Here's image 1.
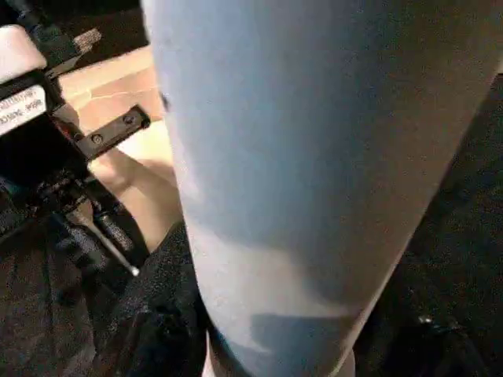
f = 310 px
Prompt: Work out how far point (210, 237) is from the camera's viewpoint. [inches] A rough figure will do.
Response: Estimated at 2 inches.

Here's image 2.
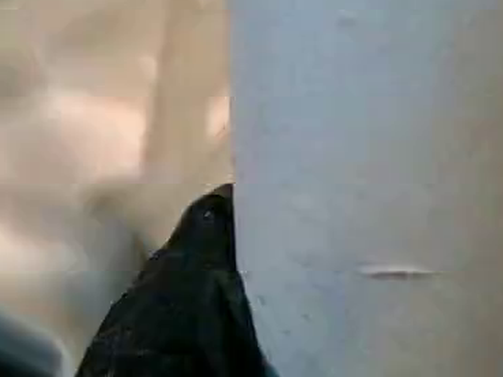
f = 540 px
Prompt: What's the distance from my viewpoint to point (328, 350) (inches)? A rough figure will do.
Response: It's 3 inches away.

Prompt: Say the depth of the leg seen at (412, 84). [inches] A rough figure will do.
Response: The camera is 2 inches from the leg seen at (412, 84).

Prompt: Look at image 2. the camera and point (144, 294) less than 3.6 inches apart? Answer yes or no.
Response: Yes

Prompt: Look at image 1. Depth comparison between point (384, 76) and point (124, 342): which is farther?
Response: Probably point (124, 342).

